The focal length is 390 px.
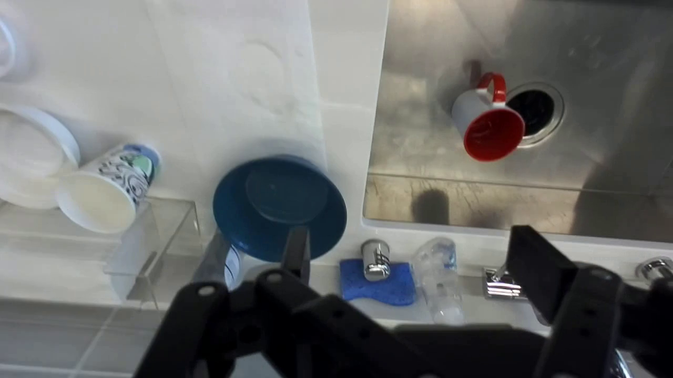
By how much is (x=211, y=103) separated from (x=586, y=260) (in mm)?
601

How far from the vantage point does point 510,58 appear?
23.88 inches

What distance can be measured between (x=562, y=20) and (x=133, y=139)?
0.631 metres

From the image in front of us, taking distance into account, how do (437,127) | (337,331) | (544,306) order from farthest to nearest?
1. (437,127)
2. (544,306)
3. (337,331)

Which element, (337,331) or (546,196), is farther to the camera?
(546,196)

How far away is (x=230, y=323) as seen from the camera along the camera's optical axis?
0.109 m

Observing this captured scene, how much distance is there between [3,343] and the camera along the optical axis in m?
0.574

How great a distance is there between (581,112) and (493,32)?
215 millimetres

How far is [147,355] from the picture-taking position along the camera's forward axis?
3.34 inches

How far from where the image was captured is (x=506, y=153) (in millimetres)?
589

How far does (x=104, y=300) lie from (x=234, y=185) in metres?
0.299

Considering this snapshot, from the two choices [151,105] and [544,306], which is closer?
[544,306]

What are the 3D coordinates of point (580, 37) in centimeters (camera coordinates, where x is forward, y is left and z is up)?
(58.4, -36.5, 23.3)

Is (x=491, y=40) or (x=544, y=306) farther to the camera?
(x=491, y=40)

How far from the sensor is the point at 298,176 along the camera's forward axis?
20.75 inches

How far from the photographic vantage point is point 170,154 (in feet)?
1.676

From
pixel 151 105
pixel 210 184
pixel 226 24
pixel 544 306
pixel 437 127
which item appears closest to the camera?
pixel 544 306

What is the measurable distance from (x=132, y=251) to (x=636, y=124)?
2.656 feet

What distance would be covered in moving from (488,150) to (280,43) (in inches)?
14.11

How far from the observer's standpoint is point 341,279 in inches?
23.67

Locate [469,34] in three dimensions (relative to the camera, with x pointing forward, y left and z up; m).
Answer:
(0.589, -0.199, 0.238)

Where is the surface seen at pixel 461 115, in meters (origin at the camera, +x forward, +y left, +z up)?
(0.605, -0.193, 0.119)

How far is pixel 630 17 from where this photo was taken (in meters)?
0.565
